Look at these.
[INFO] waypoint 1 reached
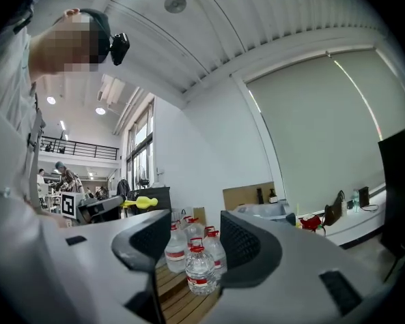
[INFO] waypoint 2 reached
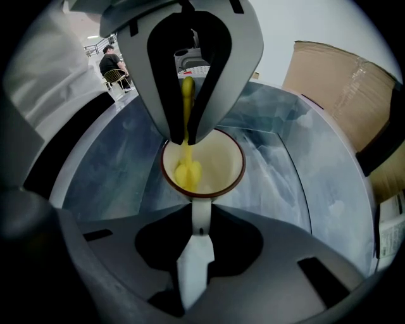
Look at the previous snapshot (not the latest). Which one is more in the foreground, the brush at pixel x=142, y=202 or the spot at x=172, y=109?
the brush at pixel x=142, y=202
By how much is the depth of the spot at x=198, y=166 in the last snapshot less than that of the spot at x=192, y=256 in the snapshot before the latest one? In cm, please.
54 cm
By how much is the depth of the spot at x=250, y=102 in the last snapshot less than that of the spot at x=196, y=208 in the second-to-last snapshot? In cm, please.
130 cm
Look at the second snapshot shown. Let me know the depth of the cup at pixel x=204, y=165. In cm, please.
approximately 12 cm
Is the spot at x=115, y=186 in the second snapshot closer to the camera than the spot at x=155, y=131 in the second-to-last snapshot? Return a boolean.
true
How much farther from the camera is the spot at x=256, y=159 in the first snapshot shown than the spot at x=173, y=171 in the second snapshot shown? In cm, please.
102 cm
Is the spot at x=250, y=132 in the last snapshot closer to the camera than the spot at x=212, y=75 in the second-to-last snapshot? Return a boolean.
true
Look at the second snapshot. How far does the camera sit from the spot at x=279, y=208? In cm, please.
approximately 14 cm
